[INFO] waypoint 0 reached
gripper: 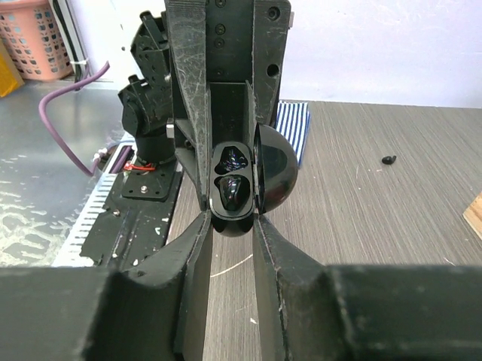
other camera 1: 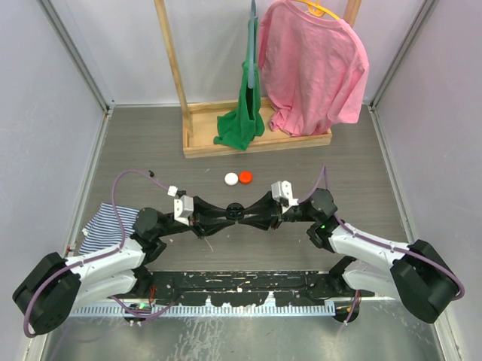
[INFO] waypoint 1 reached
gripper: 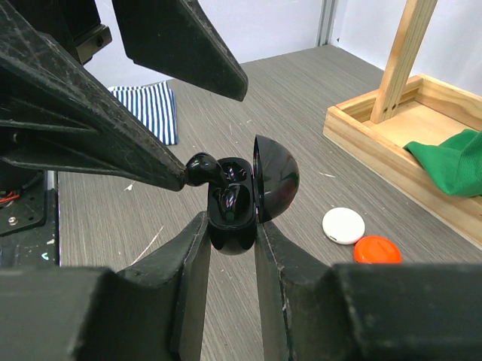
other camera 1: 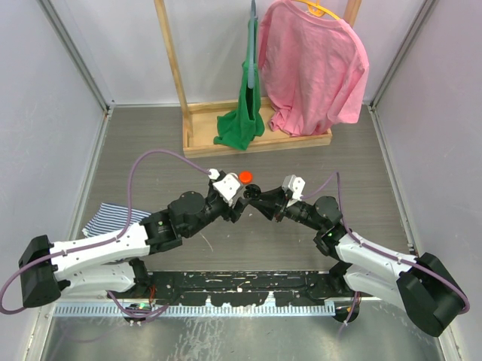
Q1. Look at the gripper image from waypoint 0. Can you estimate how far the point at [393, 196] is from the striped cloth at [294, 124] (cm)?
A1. 22.2 cm.

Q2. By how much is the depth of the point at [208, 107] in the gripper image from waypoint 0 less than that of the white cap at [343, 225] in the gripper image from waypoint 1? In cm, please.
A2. 19.2 cm.

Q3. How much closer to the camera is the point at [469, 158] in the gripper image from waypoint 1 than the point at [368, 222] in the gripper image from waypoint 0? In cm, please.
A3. 14.1 cm.

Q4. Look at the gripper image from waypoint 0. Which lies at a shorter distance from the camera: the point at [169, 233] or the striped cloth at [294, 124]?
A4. The point at [169, 233].

